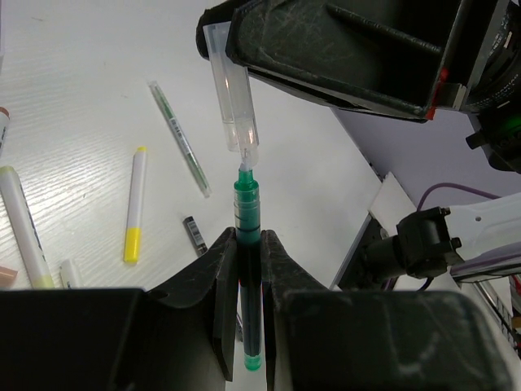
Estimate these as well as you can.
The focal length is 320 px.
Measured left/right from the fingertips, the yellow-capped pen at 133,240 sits eleven centimetres to the left.
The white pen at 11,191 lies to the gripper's left.
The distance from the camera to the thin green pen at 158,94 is thirty-eight centimetres.
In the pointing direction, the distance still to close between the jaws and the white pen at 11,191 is eight centimetres.
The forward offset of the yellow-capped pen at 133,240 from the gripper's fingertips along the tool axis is seven centimetres.
